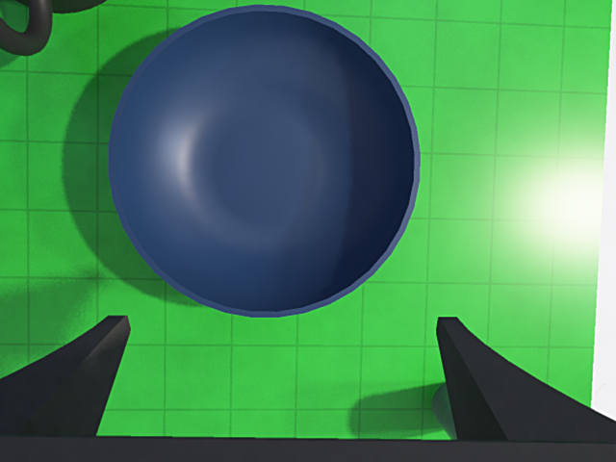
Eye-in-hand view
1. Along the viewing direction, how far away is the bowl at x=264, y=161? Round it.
10 in
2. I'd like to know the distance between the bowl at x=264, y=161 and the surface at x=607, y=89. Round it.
8 in
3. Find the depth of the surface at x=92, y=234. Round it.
10 in
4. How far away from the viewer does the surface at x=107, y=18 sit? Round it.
10 in
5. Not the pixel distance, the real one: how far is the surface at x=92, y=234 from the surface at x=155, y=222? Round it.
2 in
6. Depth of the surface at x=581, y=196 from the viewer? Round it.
11 in
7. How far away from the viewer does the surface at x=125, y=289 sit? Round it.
10 in
